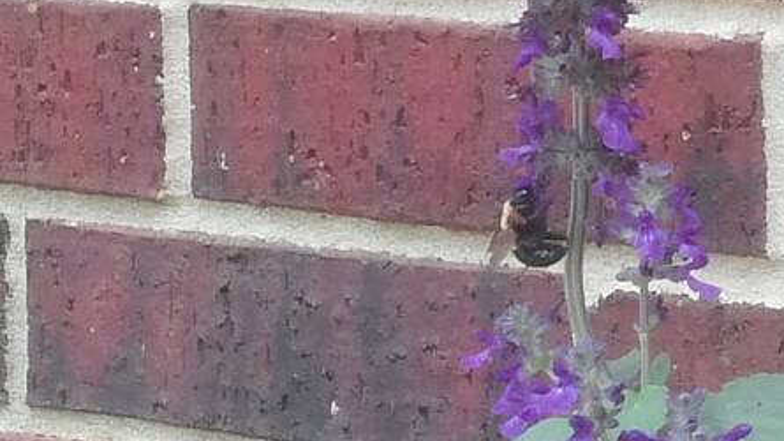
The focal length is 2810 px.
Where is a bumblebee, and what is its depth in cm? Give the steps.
Pixel: (527, 233)
Edge pixels: (508, 200), (547, 267)
Size in pixels = √((547 - 508)² + (267 - 200)²) = 78 px
Real size ≈ 2.4 cm
Depth = focal length × real size / size in pixels = 2810 × 2.4 / 78 = 86.5 cm
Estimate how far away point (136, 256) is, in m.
1.065
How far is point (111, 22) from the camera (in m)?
1.055
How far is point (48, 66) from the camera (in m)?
1.069
